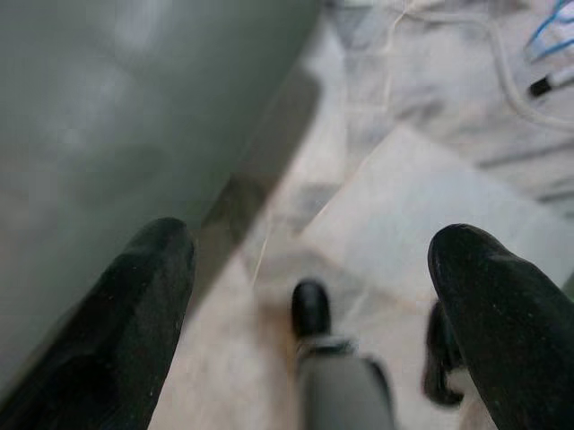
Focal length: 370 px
Input: How far is the floor seen at (421, 207) from the spot at (253, 42)? Roughly is fine. Spell it out.
Output: Fifty-one centimetres
Input: Not the pixel distance, the real one: how far is the spot at (404, 303) from the spot at (371, 225)? Roughly is fine. Spell it out.
Output: Sixteen centimetres
Input: Estimate how far the spot at (211, 93) lies from the spot at (413, 96) in the physical scene. Roughly is fine. Spell it out.
Output: Fifty-four centimetres
Input: Can you tell me which is farther away, the floor seen at (421, 207) or the spot at (253, 42)?
Output: The floor seen at (421, 207)
Input: Let me know the depth of the spot at (211, 93). Roughly is fine. Spell it out.
Output: Twenty-six centimetres
Input: The spot at (118, 15) is less than 10 centimetres from camera, true? True or false?
Output: False
Input: From where the camera stands, is the spot at (481, 393) or the spot at (371, 225) closer?
Output: The spot at (481, 393)
